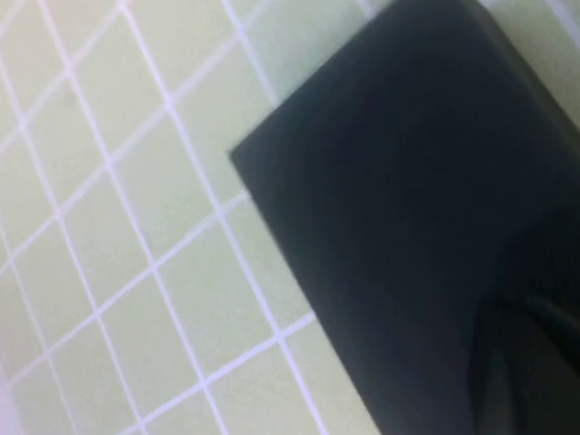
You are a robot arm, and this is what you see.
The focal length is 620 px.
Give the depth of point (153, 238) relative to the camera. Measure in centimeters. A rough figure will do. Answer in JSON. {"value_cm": 22}
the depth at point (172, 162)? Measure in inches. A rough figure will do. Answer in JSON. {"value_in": 9}
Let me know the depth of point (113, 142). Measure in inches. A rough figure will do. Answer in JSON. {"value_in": 9}
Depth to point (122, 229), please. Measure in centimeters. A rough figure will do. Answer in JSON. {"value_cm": 23}
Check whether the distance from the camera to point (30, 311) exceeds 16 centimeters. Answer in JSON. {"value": true}
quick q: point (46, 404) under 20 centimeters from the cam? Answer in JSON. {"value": false}
